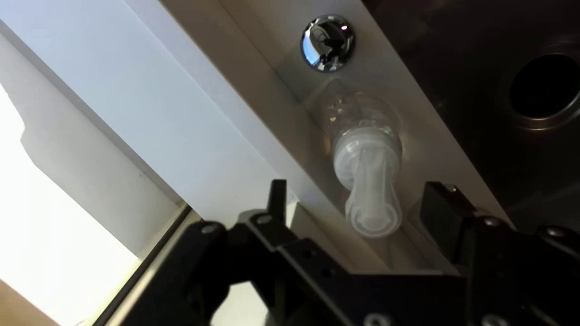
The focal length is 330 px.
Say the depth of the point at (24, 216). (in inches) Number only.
23
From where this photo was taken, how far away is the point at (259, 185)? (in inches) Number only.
10
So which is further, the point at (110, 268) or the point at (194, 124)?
point at (110, 268)
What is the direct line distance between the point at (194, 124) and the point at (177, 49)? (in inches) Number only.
2
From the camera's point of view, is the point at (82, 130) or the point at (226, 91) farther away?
point at (82, 130)
